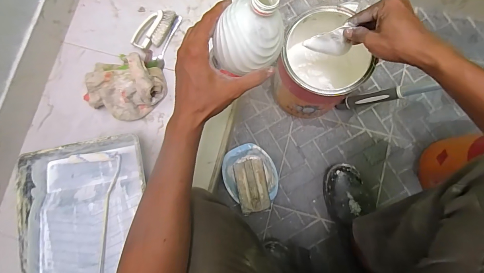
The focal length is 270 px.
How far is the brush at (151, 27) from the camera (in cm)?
68.0
